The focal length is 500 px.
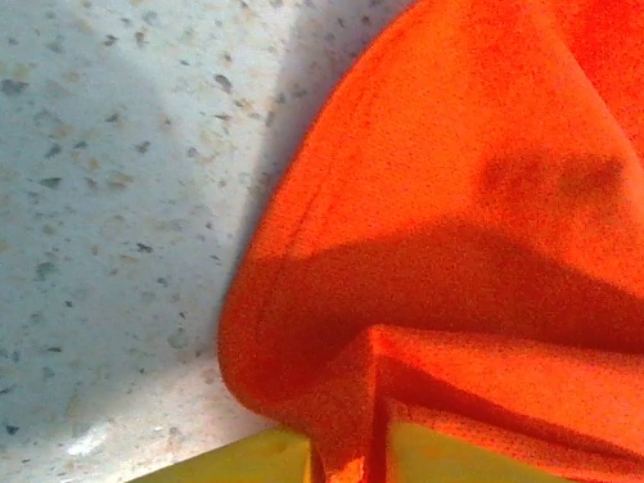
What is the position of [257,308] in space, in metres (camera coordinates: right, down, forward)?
(-0.014, 0.015, 0.107)

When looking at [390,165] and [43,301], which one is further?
[390,165]

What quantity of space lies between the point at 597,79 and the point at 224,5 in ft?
0.334

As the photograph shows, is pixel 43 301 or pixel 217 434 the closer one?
pixel 43 301

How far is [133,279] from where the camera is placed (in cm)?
9.9

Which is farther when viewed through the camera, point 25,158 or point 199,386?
point 199,386

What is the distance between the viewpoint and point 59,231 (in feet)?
0.300

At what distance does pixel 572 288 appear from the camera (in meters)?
0.124

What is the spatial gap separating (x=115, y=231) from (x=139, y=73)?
29 millimetres

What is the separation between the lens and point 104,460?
10.1 cm

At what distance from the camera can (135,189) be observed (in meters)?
0.097

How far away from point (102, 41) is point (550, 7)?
105mm

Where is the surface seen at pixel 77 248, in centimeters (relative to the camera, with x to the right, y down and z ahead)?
(-4.5, 0.1, 9.3)

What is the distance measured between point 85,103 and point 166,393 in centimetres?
5.9

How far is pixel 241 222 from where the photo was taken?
0.353ft

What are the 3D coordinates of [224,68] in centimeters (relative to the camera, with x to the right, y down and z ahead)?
(-1.9, -3.4, 10.1)

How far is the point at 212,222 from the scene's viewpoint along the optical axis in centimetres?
10.5

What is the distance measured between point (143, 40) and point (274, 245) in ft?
0.150

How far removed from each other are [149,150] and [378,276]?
57mm

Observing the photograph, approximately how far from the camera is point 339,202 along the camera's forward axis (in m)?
0.113

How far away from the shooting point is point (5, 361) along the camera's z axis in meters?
0.090
